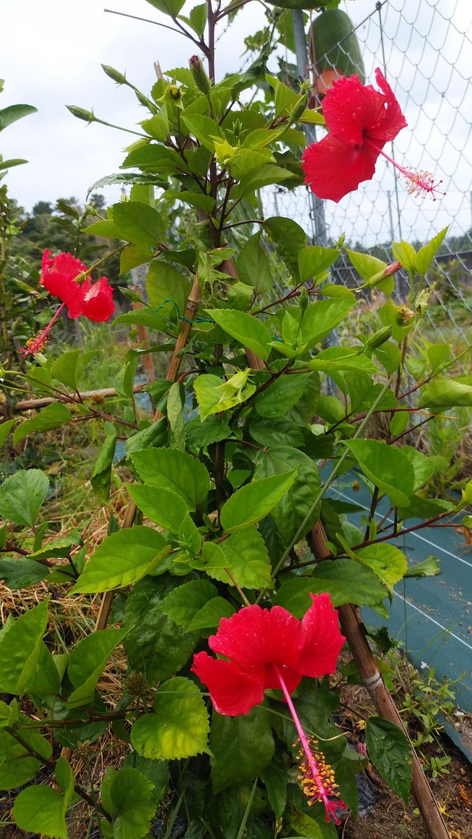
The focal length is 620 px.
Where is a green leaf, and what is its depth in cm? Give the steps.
Position in the image: (333, 584)
Edges: (276, 594), (379, 579)
Size in pixels = sqrt((379 - 276)^2 + (594 - 579)^2) = 104 px
Physical size: about 8.4 cm
Depth = focal length * physical size / size in pixels = 620 * 8.4 / 104 = 50.1 cm
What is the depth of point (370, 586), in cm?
50.6
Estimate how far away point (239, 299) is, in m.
0.533
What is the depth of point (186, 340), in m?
0.593
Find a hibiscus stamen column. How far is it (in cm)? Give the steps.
Position in the image: (313, 767)
Edges: (273, 664), (337, 823)
Size in pixels = sqrt((337 - 273)^2 + (823 - 664)^2) = 171 px
Physical size: about 11.4 cm
Depth = focal length * physical size / size in pixels = 620 * 11.4 / 171 = 41.3 cm
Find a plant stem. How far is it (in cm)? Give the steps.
Position in the image: (324, 489)
Edges: (256, 601), (387, 382)
Size in pixels = sqrt((387 - 256)^2 + (601 - 382)^2) = 255 px
Physical size: about 20.5 cm
Depth = focal length * physical size / size in pixels = 620 * 20.5 / 255 = 49.8 cm
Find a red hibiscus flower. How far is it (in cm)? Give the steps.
Position in the image: (280, 670)
Edges: (250, 605), (336, 822)
Size in pixels = sqrt((336 - 250)^2 + (822 - 605)^2) = 233 px
Physical size: about 14.9 cm
Depth = focal length * physical size / size in pixels = 620 * 14.9 / 233 = 39.6 cm
